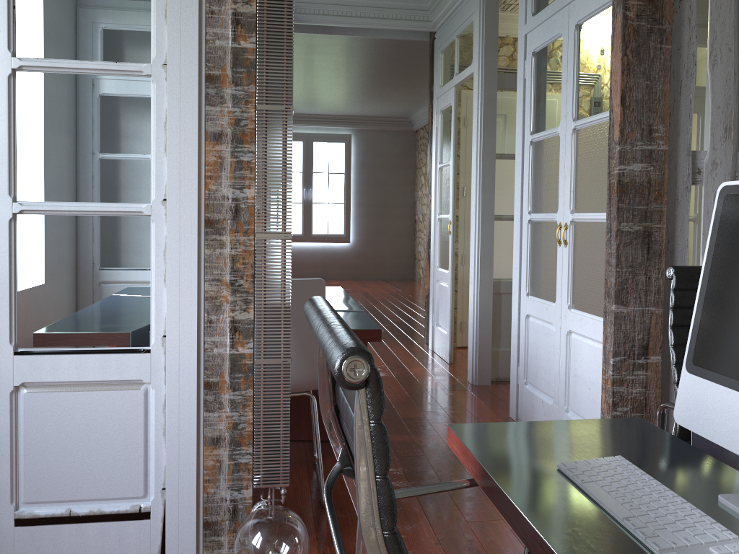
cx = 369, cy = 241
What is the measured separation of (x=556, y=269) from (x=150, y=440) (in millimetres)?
2064

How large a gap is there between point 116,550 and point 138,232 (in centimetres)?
100

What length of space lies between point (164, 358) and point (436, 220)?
3733mm

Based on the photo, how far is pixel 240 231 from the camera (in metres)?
2.00

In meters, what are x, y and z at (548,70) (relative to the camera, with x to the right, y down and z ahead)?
(0.93, -0.88, 3.30)

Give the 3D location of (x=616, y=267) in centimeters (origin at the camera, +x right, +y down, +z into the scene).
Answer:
(81, 9, 210)

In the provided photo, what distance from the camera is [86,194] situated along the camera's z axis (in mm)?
1966

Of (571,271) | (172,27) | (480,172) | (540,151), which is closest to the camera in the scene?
(172,27)

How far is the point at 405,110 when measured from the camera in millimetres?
10975

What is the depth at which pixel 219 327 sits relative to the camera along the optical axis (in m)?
2.00

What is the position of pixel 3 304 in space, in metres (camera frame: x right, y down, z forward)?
(-1.10, 0.19, 1.93)

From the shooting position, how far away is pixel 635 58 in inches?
81.8

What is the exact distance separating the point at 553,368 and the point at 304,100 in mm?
7771

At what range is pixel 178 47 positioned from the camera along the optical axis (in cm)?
196

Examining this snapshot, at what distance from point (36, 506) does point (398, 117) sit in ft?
33.8

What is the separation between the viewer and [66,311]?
6.46 feet

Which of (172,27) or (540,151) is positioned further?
(540,151)

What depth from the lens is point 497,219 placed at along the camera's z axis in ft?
14.8

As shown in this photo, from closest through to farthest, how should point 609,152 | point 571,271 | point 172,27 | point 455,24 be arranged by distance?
point 172,27 < point 609,152 < point 571,271 < point 455,24

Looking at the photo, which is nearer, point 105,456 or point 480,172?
point 105,456

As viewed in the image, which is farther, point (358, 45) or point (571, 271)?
point (358, 45)

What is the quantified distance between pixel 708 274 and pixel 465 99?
4.73m

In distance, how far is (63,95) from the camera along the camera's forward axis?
194 centimetres
